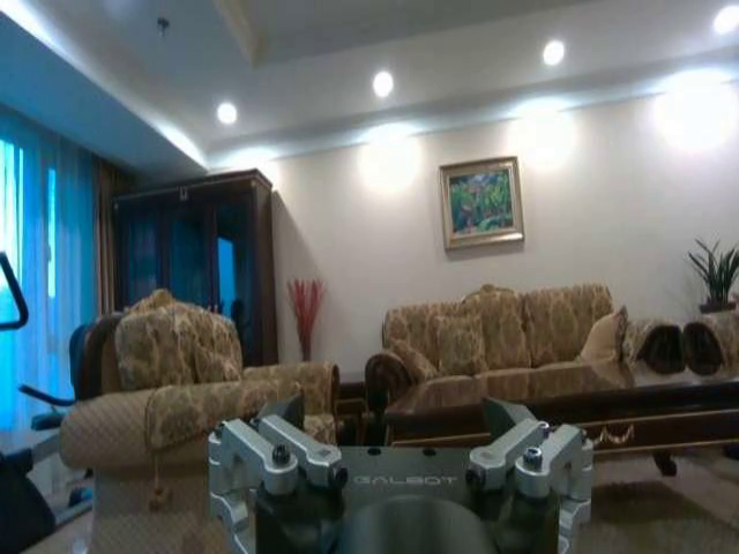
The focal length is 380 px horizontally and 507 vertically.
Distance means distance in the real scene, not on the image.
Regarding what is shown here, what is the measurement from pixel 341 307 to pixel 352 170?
43.61 inches

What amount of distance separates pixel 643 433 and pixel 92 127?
4.277m

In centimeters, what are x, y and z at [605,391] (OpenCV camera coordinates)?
(100.2, 37.3, 161.6)

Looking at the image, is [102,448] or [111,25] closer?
[102,448]

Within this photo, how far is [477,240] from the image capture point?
12.454 feet

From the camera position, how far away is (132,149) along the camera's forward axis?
3657 mm

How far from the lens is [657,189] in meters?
3.654

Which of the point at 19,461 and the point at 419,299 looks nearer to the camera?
the point at 19,461

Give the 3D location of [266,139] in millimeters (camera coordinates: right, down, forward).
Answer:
(-1200, -1146, 4122)

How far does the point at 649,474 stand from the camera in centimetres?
221.9

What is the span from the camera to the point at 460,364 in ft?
10.545

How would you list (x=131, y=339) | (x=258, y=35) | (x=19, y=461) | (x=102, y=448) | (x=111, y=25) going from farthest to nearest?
(x=258, y=35), (x=111, y=25), (x=19, y=461), (x=131, y=339), (x=102, y=448)

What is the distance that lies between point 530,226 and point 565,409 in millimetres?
2400

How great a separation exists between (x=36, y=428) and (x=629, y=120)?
5292mm

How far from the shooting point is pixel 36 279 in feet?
10.589

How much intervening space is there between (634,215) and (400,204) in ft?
7.559

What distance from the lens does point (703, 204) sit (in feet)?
11.789

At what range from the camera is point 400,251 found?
3.881 metres

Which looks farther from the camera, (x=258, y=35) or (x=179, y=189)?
(x=179, y=189)

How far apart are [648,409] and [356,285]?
2.706m

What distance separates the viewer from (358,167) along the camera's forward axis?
157.91 inches

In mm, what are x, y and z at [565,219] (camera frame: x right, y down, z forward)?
(1895, -432, 3725)

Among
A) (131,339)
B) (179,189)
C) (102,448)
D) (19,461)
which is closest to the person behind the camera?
(102,448)
